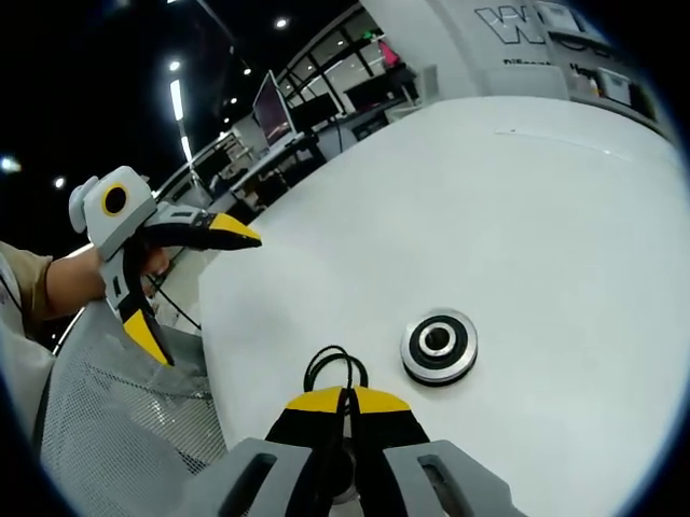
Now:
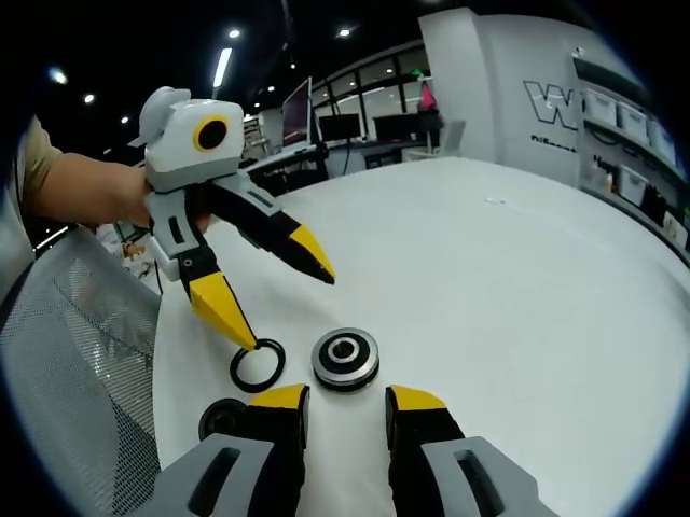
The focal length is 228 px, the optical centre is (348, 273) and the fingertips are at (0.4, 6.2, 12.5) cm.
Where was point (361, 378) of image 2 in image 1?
[462, 370]
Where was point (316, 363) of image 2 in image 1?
[406, 358]
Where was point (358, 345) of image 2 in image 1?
[453, 332]
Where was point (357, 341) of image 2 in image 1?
[451, 327]
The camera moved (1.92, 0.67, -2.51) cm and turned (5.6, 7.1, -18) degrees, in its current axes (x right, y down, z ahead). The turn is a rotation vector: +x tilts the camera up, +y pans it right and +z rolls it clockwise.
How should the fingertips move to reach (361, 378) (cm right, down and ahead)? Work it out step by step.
Same point in image 1: (462, 370)
Lens distortion: too large to triangulate
Estimated depth ≈ 12.4 cm
Right of the camera ≈ 0.8 cm
Down from the camera ≈ 6.2 cm
From the fingertips = (right, down, depth) − fingertips = (0.8, 6.2, 12.4) − (0.4, 6.2, 12.5) = (0.4, 0.0, -0.1) cm
Between the fingers? yes
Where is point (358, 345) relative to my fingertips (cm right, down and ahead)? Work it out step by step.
Same point in image 1: (453, 332)
Lens distortion: too large to triangulate
Estimated depth ≈ 13.7 cm
Right of the camera ≈ 0.7 cm
Down from the camera ≈ 4.5 cm
From the fingertips = (right, down, depth) − fingertips = (0.7, 4.5, 13.7) − (0.4, 6.2, 12.5) = (0.3, -1.7, 1.2) cm
Between the fingers? maybe
